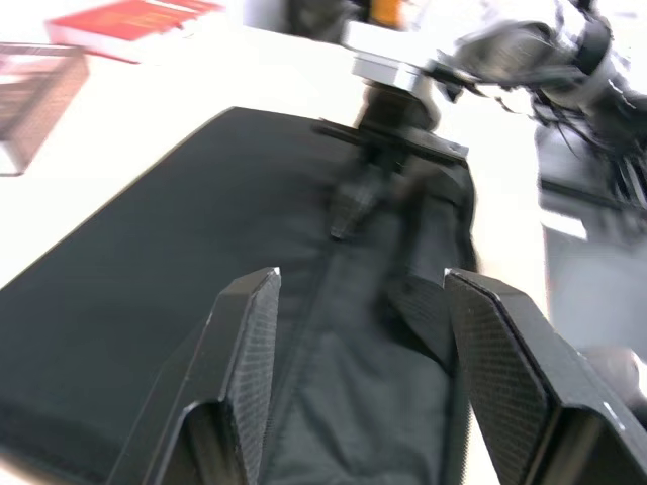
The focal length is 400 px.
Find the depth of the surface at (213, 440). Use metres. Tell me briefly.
The surface at (213, 440) lies at roughly 0.060 m from the camera.
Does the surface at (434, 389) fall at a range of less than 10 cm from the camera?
No.
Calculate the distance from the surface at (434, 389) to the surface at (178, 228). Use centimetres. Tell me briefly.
The Euclidean distance from the surface at (434, 389) to the surface at (178, 228) measures 20.9 cm.
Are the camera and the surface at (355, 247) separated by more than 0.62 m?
No.
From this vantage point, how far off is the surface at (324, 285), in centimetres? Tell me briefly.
The surface at (324, 285) has a depth from the camera of 24.9 cm.
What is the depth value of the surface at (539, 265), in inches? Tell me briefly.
The surface at (539, 265) has a depth from the camera of 13.2 in.
